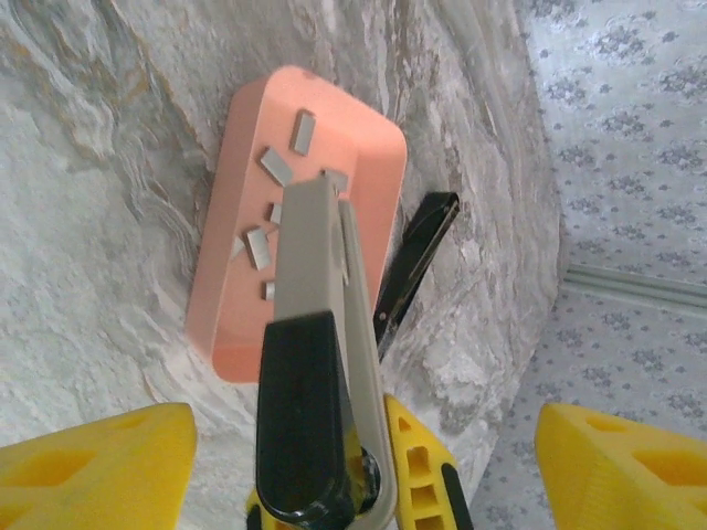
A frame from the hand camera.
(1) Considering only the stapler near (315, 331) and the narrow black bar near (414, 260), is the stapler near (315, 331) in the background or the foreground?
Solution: The foreground.
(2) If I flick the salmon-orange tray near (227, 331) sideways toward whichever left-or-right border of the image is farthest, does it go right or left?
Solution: Right.
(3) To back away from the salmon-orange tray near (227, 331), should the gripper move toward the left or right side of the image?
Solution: Right.
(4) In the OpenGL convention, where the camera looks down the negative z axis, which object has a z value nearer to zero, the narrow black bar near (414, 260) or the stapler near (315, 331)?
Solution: The stapler.
